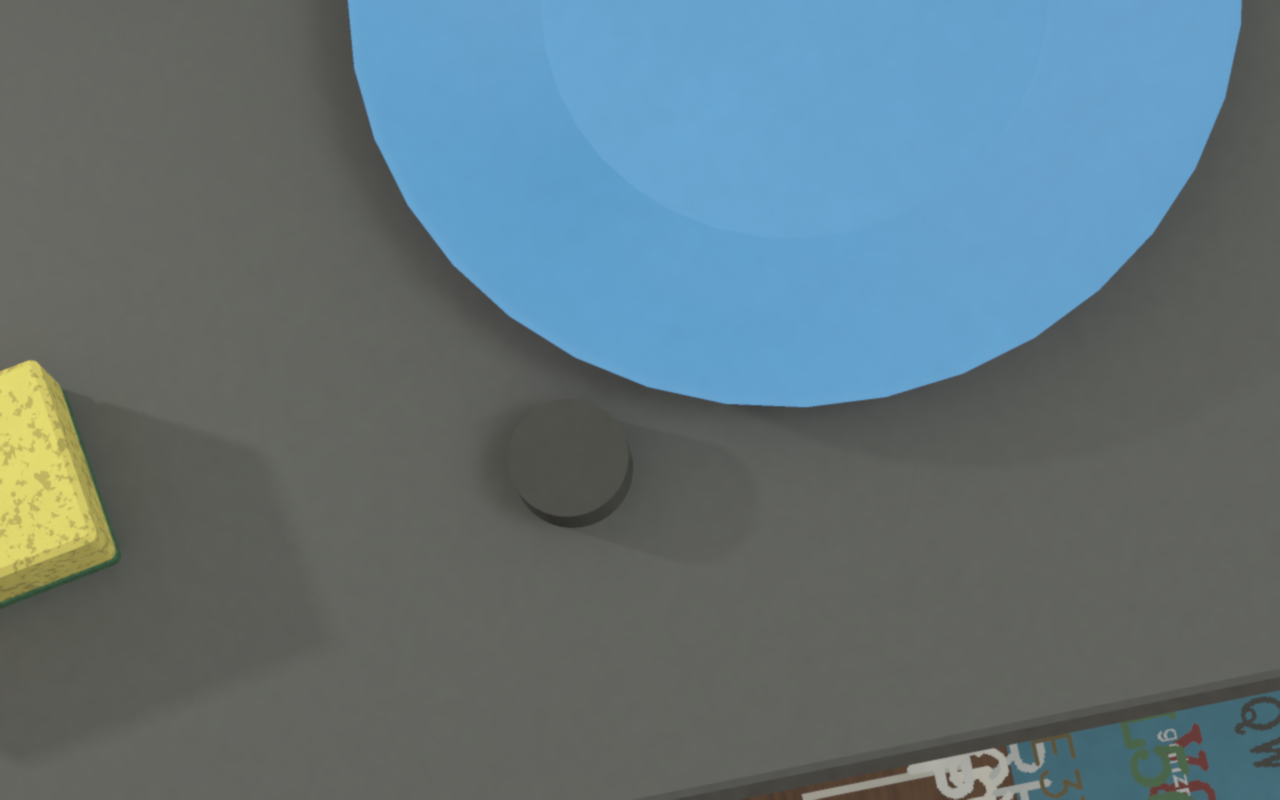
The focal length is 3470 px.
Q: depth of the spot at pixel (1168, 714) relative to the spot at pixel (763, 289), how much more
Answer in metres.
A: 0.640
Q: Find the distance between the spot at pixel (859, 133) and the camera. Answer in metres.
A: 1.015
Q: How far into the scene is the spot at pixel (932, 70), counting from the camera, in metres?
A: 1.018
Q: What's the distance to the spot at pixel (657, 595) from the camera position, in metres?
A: 0.990
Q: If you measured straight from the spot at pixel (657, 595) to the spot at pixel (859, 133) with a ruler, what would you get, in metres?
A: 0.148
